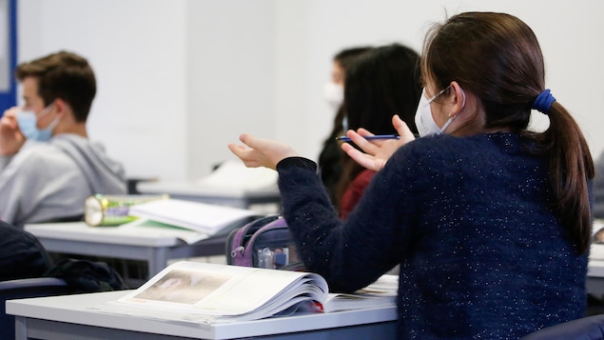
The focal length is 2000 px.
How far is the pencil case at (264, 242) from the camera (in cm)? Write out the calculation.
Edges: (225, 254), (298, 255)
Actual span: about 15.1 cm
Apparent span = sqrt((298 - 225)^2 + (255 - 254)^2) = 73 px
Distance from the camera = focal length * actual span / apparent span = 2000 * 15.1 / 73 = 413.7 cm
